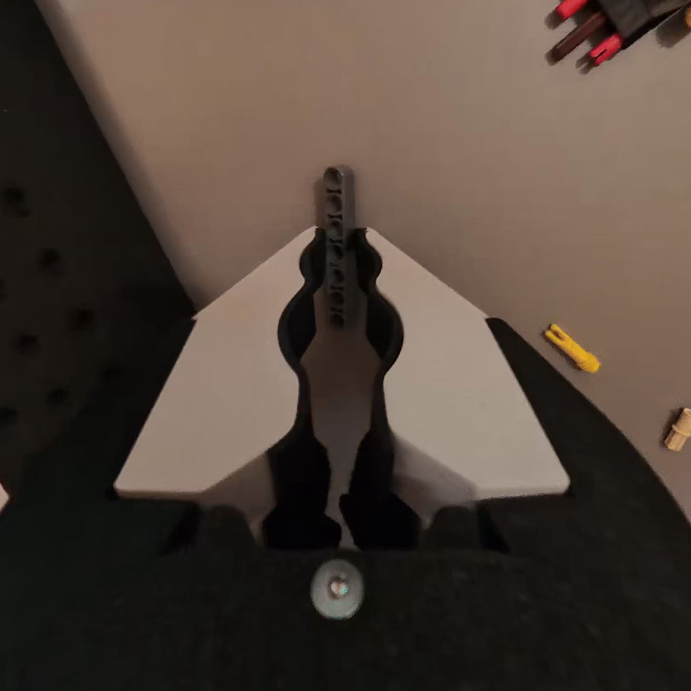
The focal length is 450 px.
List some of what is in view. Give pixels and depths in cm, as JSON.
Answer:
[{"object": "dark grey holed beam", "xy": [337, 209], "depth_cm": 13.7}, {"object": "table", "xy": [436, 25], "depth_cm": 12.2}]

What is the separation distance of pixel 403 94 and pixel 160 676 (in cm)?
14.3

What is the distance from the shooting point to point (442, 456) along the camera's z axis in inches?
2.79

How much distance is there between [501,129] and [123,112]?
0.124 meters

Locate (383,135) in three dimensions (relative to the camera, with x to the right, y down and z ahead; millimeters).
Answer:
(12, -69, 136)

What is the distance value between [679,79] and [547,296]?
7.5 cm

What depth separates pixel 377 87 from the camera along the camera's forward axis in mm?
131

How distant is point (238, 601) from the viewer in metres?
0.053

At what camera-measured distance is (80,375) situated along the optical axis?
15.7cm

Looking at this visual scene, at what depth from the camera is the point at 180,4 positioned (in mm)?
126

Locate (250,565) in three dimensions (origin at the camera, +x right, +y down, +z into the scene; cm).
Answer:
(-1.1, 2.5, 5.6)

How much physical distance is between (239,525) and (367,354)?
0.109 meters

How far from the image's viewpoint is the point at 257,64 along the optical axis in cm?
13.1

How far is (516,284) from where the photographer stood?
5.97 inches

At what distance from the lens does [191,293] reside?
0.537 feet
